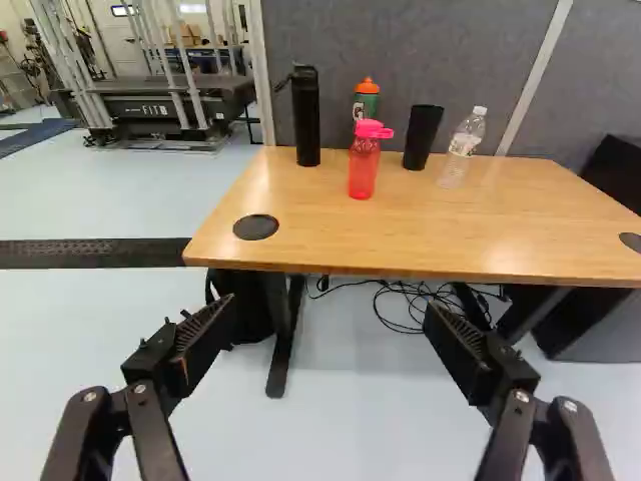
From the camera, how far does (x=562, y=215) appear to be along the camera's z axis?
577mm

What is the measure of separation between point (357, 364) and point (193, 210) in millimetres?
1639

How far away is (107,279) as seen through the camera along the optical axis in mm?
1296

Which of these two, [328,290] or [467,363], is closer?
[467,363]

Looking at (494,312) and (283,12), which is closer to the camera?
(283,12)

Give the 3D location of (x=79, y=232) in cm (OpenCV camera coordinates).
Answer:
(-170.8, -12.1, 160.0)

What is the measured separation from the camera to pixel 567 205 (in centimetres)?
61.5

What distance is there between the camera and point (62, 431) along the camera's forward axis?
8.3 centimetres

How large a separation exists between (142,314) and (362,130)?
4.194ft

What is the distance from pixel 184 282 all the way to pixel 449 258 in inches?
51.87

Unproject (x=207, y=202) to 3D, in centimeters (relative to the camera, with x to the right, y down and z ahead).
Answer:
(-97.8, -38.4, 191.8)

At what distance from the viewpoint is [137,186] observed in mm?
2106

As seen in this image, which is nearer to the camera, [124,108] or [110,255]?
[110,255]

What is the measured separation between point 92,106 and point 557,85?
148.56 inches

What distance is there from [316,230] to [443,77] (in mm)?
689

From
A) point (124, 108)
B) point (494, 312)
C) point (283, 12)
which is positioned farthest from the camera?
point (124, 108)

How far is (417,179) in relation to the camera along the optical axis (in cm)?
70.5

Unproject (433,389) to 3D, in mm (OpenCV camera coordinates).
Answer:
(391, 523, 897)

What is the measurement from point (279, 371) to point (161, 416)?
0.931 metres

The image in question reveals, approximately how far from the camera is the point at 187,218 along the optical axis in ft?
5.756

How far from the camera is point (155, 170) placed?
7.692 ft

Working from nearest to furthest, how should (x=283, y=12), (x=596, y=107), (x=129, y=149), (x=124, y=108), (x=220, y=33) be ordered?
(x=283, y=12)
(x=596, y=107)
(x=124, y=108)
(x=129, y=149)
(x=220, y=33)

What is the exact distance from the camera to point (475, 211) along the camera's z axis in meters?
0.581
